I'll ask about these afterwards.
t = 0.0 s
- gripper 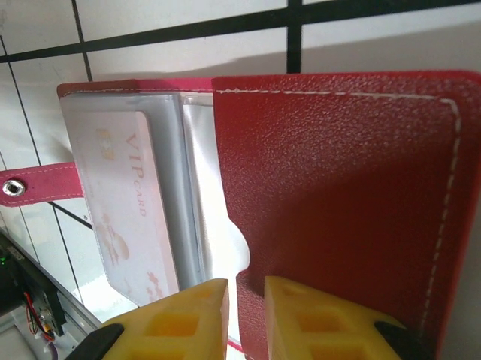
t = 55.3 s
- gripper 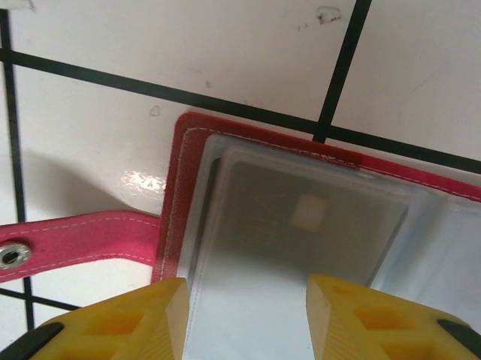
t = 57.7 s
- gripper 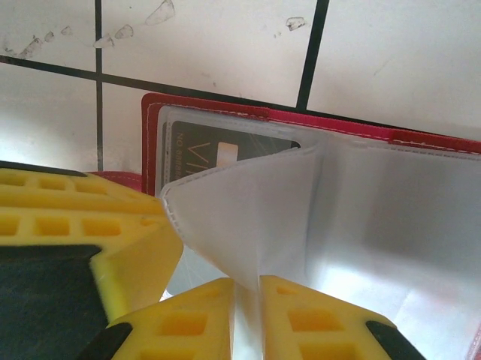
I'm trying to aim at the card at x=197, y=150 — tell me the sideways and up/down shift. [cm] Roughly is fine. 2 cm left / 3 cm up.
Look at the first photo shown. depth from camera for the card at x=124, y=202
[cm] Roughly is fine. 12 cm.
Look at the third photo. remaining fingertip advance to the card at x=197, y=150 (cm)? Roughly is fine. 5 cm.
